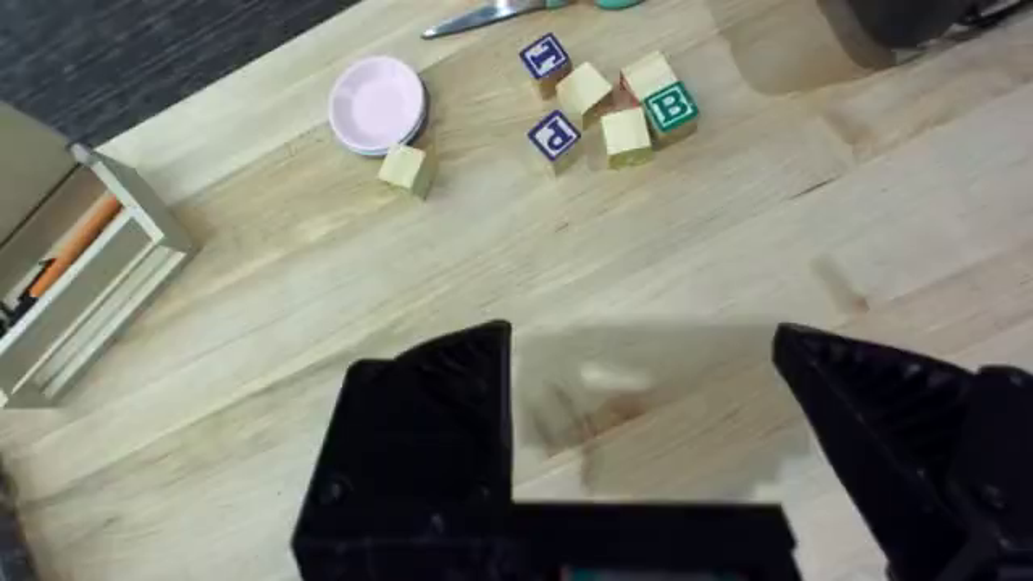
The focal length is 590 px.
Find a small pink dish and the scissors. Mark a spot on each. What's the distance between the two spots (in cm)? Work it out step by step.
Small pink dish: at (378, 104), depth ≈ 47.9 cm
Scissors: at (454, 25), depth ≈ 48.2 cm
Gap across the image ≈ 9.0 cm
Depth gap = 48.2 − 47.9 = 0.3 cm
Distance = √(gap across the image² + depth gap²) = √(9.0² + 0.3²) = 9.0 cm
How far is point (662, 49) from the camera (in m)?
0.450
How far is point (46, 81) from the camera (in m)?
1.760
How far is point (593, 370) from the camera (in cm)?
41.7
